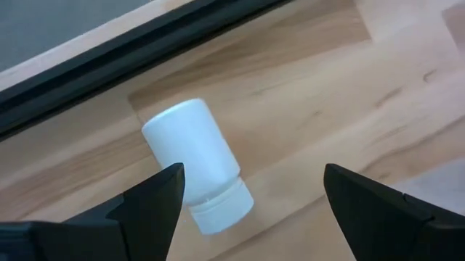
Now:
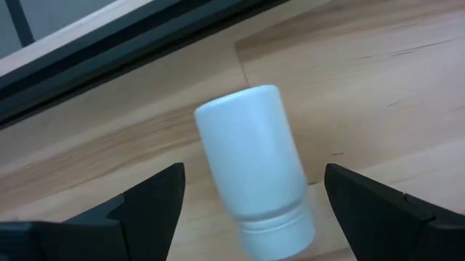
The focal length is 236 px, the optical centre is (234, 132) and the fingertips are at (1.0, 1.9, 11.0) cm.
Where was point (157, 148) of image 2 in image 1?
[68, 188]
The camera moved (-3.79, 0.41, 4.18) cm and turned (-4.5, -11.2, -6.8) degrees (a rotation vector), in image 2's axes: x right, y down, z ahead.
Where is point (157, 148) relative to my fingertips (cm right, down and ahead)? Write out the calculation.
Match in image 1: (68, 188)
Lens distortion: small
Corrected for the turn = (68, 188) rotated by (4.5, 11.2, 6.8) degrees = (127, 149)
Parallax in x = 127 − 157 = -30 px
Pixels from centre = 127 − 234 = -107 px
Depth = (focal length × move right − pixels from centre × move ahead) / parallax = (236 × (-3.79) − (-107) × 4.18) / (-30) = (-894.44 − (-447.26)) / (-30) = -447.18 / (-30) = 14.9 cm
Right of the camera = (x − centre x) × depth / focal length = (157 − 234) × 14.9 / 236 = -4.9 cm
Down from the camera = (y − centre y) × depth / focal length = (148 − 132) × 14.9 / 236 = 1.0 cm
Offset = (right, down, depth) − fingertips = (-4.9, 1.0, 14.9) − (1.0, 1.9, 11.0) = (-5.9, -0.9, 3.9) cm
Between the fingers? no
